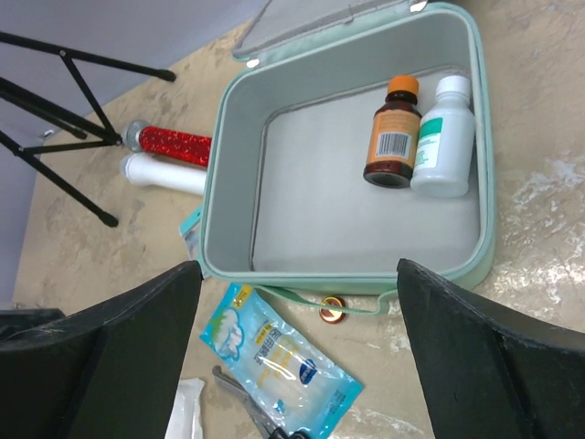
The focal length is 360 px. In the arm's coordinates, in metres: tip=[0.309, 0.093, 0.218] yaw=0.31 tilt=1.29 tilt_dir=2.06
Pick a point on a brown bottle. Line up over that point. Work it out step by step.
Brown bottle: pixel (393, 133)
Where the gripper would land: (419, 315)
Offset right in the picture ≈ 0.009 m, ignoring height (the point only appears left of the landing spot because of the viewpoint)
Offset up in the picture ≈ 0.148 m
Picture right, in the arm's axes = (cos(yaw), sin(yaw)) = (cos(0.31), sin(0.31)) = (0.952, 0.305)
Picture up, in the arm's axes = (-sin(yaw), cos(yaw)) = (-0.305, 0.952)
Move = offset right × picture right + offset up × picture up = 0.009 × (0.952, 0.305) + 0.148 × (-0.305, 0.952) = (-0.037, 0.144) m
New position = tip + move = (0.309, 0.093) + (-0.037, 0.144) = (0.272, 0.237) m
Distance to move = √((-0.037)² + 0.144²) = 0.149 m
Lined up already (within 0.02 m)? 0.149 ≥ 0.02, so no
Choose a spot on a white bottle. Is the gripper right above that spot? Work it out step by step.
White bottle: pixel (445, 137)
Where the gripper would land: (419, 315)
Offset right in the picture ≈ 0.050 m
Offset up in the picture ≈ 0.130 m
Picture right, in the arm's axes = (cos(yaw), sin(yaw)) = (cos(0.31), sin(0.31)) = (0.952, 0.305)
Picture up, in the arm's axes = (-sin(yaw), cos(yaw)) = (-0.305, 0.952)
Move = offset right × picture right + offset up × picture up = 0.050 × (0.952, 0.305) + 0.130 × (-0.305, 0.952) = (0.008, 0.139) m
New position = tip + move = (0.309, 0.093) + (0.008, 0.139) = (0.317, 0.232) m
Distance to move = √(0.008² + 0.139²) = 0.139 m
Lined up (within 0.02 m)? 0.139 ≥ 0.02, so no
